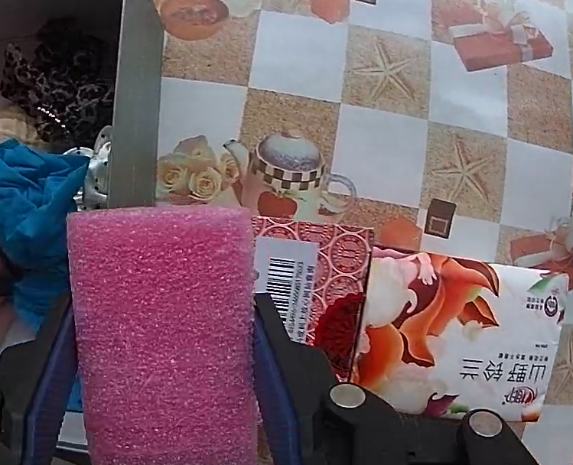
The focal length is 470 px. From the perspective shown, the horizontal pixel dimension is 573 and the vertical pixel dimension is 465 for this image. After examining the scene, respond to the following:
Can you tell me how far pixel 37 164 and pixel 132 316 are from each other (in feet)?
0.541

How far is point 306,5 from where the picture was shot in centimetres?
32.1

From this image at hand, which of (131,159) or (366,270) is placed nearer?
(366,270)

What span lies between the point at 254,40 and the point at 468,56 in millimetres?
164

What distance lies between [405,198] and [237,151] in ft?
0.392

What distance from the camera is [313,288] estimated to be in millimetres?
165

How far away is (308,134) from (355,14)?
10.0 cm

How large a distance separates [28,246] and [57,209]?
0.029m

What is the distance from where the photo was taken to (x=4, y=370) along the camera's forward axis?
77mm

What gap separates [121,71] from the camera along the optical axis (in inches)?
8.68

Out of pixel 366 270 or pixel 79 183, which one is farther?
pixel 79 183

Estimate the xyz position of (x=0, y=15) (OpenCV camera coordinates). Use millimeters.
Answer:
(-203, -160, 272)

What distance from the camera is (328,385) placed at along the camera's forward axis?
0.091 meters

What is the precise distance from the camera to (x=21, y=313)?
273mm

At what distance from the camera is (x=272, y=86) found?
0.318m

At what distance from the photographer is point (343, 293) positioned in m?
0.166

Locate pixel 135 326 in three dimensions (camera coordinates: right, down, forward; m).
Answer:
(-0.034, 0.022, 0.105)

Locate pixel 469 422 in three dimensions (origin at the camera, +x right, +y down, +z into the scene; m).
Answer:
(0.036, 0.035, 0.078)

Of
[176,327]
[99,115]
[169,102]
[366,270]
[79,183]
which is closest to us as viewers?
[176,327]

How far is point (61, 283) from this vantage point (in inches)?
10.86

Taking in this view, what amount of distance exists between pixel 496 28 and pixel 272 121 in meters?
0.199

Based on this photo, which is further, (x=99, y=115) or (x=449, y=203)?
(x=449, y=203)

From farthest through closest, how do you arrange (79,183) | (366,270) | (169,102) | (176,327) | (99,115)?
(169,102) → (99,115) → (79,183) → (366,270) → (176,327)
